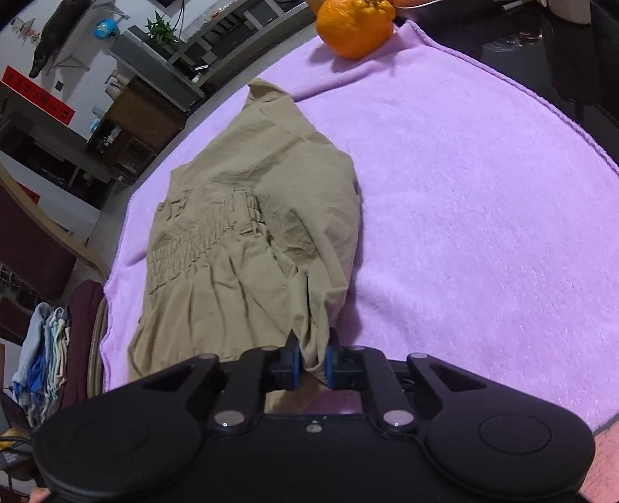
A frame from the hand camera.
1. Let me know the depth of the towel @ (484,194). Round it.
6 in
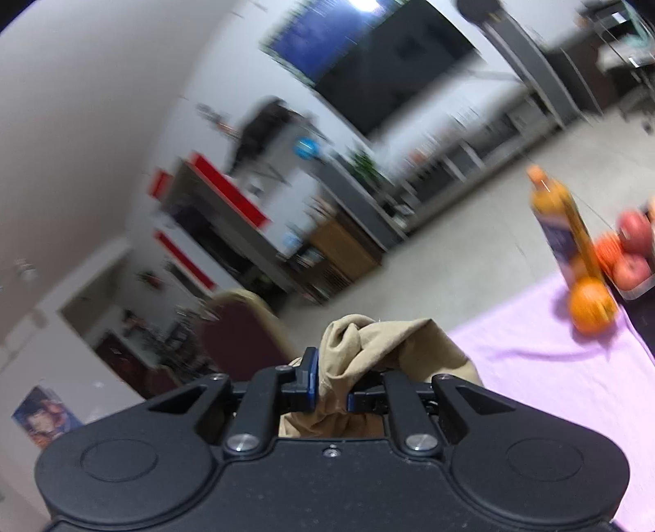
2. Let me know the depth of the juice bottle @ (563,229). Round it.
16 in
